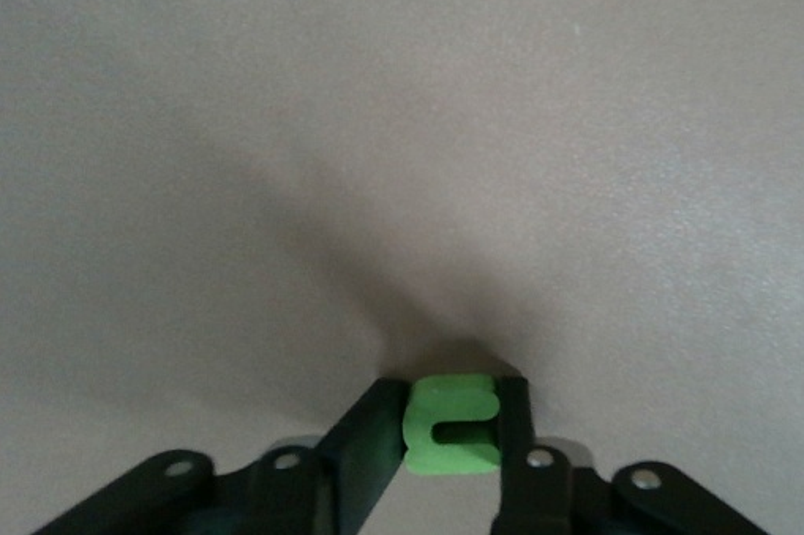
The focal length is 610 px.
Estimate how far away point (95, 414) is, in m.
0.15
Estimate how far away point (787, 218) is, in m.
0.15
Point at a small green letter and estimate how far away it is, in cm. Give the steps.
Position in the image: (452, 420)
Edge pixels: (451, 374), (451, 474)
Size in pixels = 474 - 374 = 100 px
Real size ≈ 2.3 cm
Depth = focal length × real size / size in pixels = 610 × 2.3 / 100 = 14.0 cm
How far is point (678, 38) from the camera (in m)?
0.14
